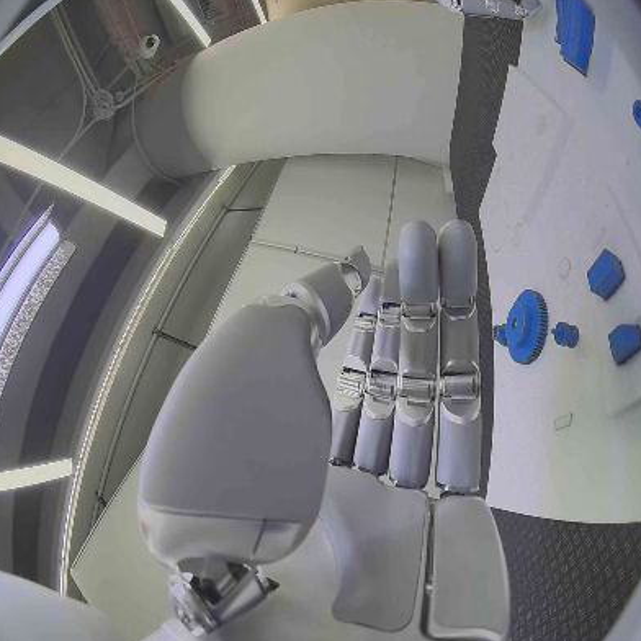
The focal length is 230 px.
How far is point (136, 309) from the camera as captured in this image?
1199mm

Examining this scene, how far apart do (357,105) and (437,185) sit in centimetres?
68.9

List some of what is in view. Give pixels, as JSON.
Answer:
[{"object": "gear", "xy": [525, 324]}]

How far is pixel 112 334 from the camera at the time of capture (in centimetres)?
109.9

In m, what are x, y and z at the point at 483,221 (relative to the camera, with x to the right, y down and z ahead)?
(0.282, -0.140, 0.314)

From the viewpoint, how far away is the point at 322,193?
1.382 meters

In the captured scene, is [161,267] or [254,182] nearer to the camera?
[161,267]

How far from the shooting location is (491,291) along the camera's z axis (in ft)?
0.903

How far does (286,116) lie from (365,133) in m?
0.476

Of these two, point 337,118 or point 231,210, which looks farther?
point 231,210

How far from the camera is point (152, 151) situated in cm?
127.4

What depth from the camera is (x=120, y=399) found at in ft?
4.128

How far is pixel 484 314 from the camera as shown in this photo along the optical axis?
0.972 ft

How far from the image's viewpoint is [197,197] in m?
1.541

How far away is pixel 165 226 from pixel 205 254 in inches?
26.37

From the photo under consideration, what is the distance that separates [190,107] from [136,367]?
160.5 cm

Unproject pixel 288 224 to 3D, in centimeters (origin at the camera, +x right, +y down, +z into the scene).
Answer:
(-19.7, -48.2, 133.6)
